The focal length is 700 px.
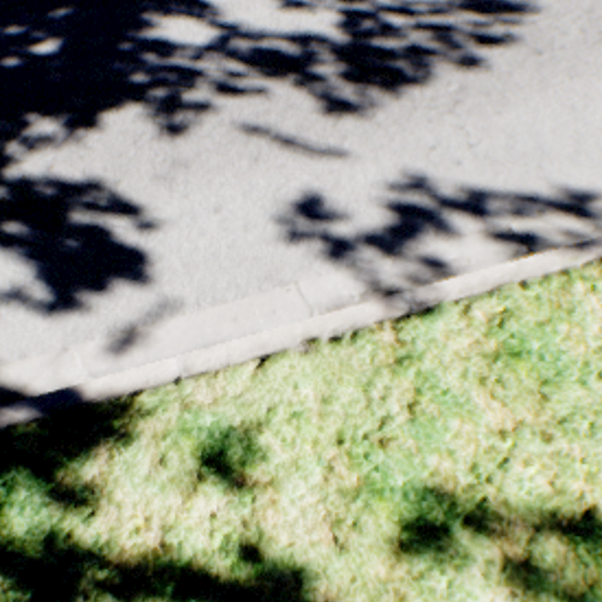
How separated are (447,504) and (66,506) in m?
1.76

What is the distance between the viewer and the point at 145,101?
213 inches

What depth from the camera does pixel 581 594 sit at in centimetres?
288

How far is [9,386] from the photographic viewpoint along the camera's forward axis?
12.2 feet

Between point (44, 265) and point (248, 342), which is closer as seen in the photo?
point (248, 342)

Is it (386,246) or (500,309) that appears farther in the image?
(386,246)

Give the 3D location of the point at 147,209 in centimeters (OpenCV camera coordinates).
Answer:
(-103, -58, 465)

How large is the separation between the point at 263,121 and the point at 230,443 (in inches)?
106

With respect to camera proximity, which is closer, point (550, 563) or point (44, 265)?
point (550, 563)

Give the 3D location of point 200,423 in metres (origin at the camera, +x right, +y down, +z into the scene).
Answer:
(-0.52, 0.63, 3.43)

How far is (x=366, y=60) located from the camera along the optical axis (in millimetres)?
5669

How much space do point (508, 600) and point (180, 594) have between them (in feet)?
4.50

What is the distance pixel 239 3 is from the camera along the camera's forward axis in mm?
6295

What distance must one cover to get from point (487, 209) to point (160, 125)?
2370 millimetres

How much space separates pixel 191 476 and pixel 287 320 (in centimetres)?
114

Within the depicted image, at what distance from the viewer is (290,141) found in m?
5.06

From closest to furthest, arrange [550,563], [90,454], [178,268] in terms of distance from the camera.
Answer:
[550,563] → [90,454] → [178,268]

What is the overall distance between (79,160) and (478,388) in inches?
125

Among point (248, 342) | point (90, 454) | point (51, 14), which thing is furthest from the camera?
point (51, 14)

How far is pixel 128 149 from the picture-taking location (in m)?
5.05

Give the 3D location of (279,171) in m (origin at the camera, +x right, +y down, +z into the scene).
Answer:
(-0.18, -0.84, 4.85)

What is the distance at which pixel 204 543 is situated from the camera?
118 inches

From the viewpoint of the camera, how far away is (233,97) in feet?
17.8
